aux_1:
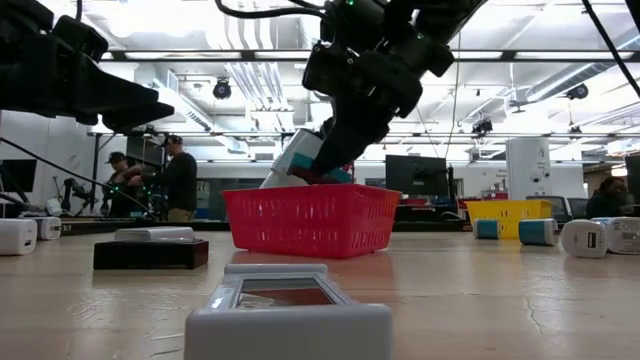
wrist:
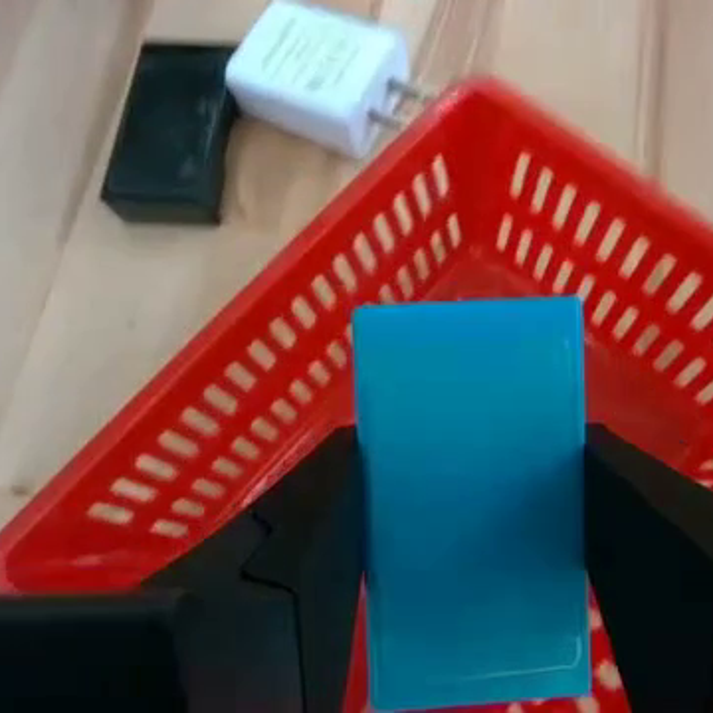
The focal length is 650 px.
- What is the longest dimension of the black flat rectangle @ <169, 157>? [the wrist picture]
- about 6.2 centimetres
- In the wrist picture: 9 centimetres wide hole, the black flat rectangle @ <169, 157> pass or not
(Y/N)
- Y
